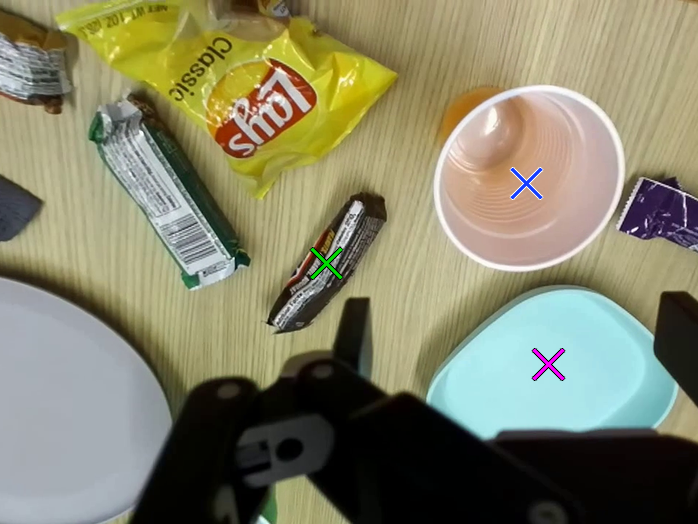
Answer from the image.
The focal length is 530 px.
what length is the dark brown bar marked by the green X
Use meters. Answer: Measured along its longest side, the dark brown bar marked by the green X is about 0.124 m.
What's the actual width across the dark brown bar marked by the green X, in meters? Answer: The dark brown bar marked by the green X has a width of 0.035 m.
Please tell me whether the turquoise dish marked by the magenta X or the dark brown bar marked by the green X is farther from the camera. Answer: Measured from the camera, the farther of the turquoise dish marked by the magenta X and the dark brown bar marked by the green X is the turquoise dish.
